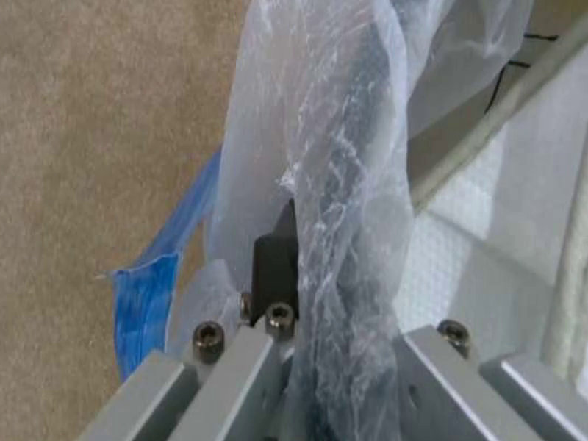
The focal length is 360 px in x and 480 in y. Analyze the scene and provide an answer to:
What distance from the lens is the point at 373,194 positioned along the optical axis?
106 mm

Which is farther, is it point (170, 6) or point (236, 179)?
point (170, 6)

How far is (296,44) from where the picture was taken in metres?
0.138

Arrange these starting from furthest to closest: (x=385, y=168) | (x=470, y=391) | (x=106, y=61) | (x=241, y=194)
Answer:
(x=106, y=61)
(x=241, y=194)
(x=385, y=168)
(x=470, y=391)

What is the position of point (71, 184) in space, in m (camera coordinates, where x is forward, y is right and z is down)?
(0.408, -0.265, -0.033)

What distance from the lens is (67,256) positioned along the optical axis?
388 millimetres

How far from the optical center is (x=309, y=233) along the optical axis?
105 millimetres

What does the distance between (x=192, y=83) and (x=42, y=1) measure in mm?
210

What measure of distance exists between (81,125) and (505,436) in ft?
1.587

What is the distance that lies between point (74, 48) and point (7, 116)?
0.337 feet

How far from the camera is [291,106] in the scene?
13.2 centimetres

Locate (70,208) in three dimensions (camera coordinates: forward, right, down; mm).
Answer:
(401, -262, -11)

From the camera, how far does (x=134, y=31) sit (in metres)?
0.470

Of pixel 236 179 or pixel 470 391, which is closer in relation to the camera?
pixel 470 391

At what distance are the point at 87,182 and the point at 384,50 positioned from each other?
1.333 ft

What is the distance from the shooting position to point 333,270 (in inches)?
3.89

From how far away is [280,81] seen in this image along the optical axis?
149 mm
